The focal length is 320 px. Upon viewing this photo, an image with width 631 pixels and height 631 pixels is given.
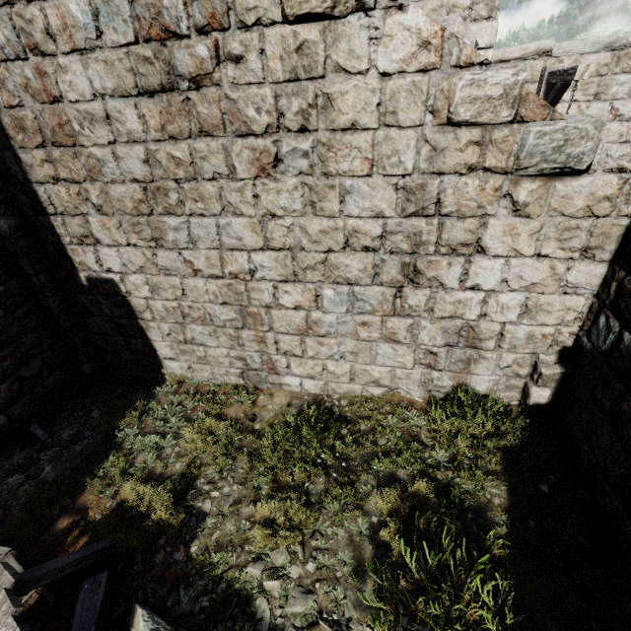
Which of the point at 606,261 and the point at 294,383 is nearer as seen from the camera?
the point at 606,261

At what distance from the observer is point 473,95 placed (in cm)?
309

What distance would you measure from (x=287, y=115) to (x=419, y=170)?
1.62 metres

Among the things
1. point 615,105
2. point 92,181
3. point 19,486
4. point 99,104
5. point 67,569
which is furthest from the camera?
point 615,105

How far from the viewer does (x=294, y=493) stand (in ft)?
13.3

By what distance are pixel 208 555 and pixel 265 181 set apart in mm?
4572

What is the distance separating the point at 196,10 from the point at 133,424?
5.98m

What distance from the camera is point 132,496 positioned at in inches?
175

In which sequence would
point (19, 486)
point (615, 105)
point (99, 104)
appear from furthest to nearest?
1. point (615, 105)
2. point (19, 486)
3. point (99, 104)

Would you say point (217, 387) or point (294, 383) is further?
point (217, 387)

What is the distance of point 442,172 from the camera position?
3.54 m

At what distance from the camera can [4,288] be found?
17.4 ft

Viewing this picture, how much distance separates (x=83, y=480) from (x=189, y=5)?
6.27m

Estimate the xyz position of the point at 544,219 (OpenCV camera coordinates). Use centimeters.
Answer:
(259, -109, 357)

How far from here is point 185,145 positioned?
3984 millimetres

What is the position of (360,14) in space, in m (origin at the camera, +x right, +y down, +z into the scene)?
(0.43, -2.87, 3.01)

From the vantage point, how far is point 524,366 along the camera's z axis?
4.61 m

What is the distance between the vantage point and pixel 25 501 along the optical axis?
4641 mm

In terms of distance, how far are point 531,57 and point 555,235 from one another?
593 cm

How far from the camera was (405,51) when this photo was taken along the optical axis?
308cm

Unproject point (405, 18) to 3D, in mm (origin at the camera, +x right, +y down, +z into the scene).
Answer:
(845, -2784, 2955)

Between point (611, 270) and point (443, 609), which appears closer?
point (443, 609)

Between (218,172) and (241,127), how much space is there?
24.5 inches
